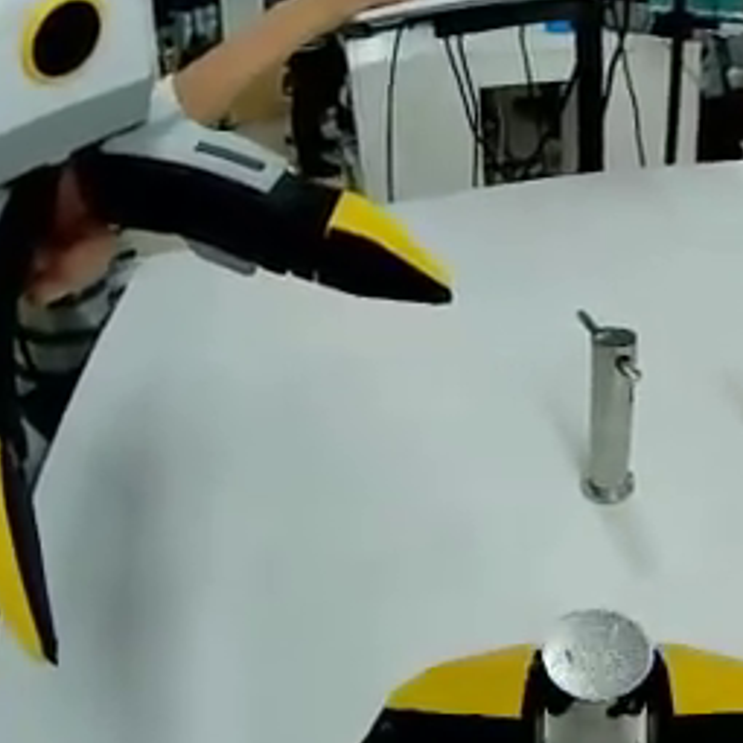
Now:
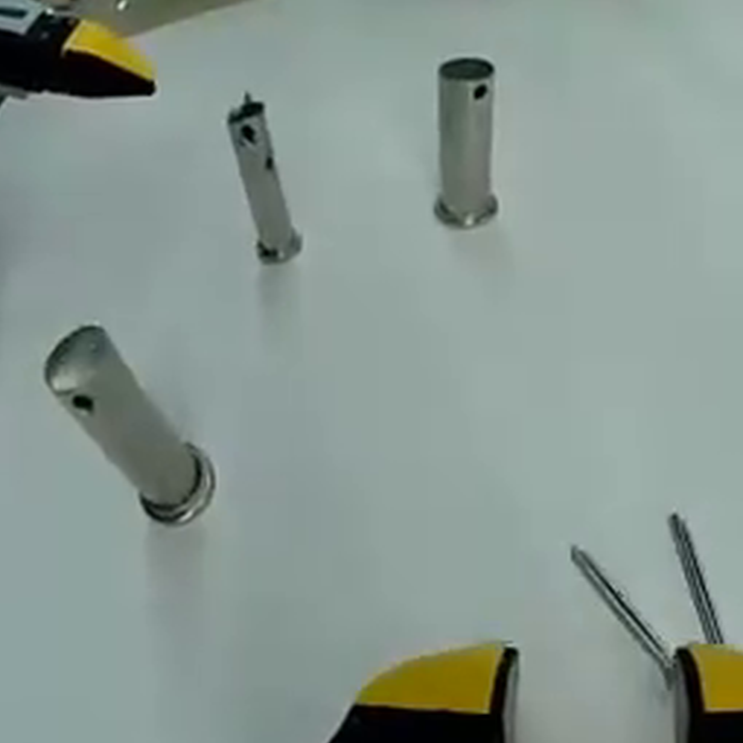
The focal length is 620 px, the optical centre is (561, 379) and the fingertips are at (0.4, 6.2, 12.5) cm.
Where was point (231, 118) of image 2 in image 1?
[596, 343]
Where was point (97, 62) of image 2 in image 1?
[376, 250]
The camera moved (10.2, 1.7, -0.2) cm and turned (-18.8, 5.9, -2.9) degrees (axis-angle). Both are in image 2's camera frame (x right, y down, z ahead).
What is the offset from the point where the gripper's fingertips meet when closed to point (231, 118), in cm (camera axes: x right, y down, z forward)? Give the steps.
Same point in image 1: (596, 343)
Lens distortion: too large to triangulate
Estimated depth ≈ 16.9 cm
Right of the camera ≈ -10.8 cm
Down from the camera ≈ -8.6 cm
Offset = (right, down, depth) − fingertips = (-10.8, -8.6, 16.9) − (0.4, 6.2, 12.5) = (-11.2, -14.8, 4.4) cm
Between the fingers? no
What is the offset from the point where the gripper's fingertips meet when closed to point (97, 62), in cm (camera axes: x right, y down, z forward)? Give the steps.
Same point in image 1: (376, 250)
Lens distortion: too large to triangulate
Estimated depth ≈ 16.4 cm
Right of the camera ≈ -17.9 cm
Down from the camera ≈ -12.2 cm
Offset = (right, down, depth) − fingertips = (-17.9, -12.2, 16.4) − (0.4, 6.2, 12.5) = (-18.3, -18.4, 3.9) cm
Between the fingers? no
